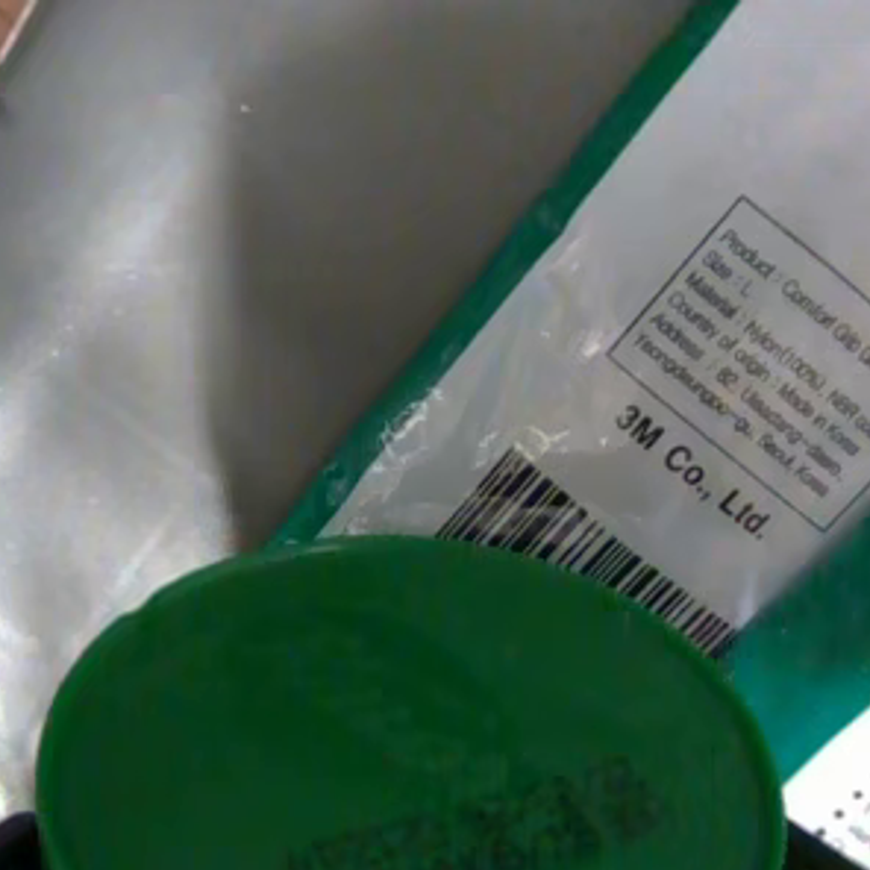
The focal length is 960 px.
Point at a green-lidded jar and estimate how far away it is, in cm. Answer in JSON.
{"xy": [412, 789], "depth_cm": 8.0}
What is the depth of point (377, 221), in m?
0.114
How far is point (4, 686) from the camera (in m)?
0.142
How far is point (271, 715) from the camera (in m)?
0.084
